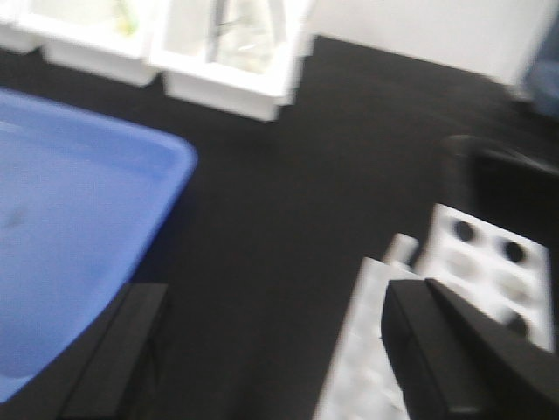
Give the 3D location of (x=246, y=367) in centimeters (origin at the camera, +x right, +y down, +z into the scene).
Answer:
(-2.4, 12.2, 31.6)

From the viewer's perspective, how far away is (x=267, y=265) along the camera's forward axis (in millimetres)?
379

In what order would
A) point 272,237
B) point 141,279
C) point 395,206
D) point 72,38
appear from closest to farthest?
1. point 141,279
2. point 272,237
3. point 395,206
4. point 72,38

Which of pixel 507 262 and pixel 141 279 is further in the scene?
pixel 141 279

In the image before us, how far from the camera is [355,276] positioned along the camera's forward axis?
38.4 cm

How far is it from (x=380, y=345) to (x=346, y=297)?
96 millimetres

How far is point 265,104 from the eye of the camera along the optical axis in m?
0.501

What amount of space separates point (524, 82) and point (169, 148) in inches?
20.41

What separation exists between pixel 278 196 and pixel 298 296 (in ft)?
0.378

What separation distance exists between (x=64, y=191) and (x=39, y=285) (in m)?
0.102

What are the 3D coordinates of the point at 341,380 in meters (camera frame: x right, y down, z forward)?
(0.043, 0.128, 0.308)

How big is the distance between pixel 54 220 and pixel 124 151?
0.095 m

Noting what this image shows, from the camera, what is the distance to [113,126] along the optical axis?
1.400 feet

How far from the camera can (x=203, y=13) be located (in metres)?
0.575

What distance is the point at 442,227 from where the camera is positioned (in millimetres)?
306

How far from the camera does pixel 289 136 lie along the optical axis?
51.0 cm

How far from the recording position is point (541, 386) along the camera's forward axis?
6.7 cm

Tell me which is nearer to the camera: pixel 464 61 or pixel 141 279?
pixel 141 279

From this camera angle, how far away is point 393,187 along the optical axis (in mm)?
472

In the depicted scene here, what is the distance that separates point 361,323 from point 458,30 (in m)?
0.511

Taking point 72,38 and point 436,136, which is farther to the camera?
point 436,136

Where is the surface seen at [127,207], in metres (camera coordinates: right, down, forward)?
(-0.140, 0.008, 0.398)

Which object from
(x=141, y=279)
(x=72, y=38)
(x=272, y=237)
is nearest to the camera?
(x=141, y=279)
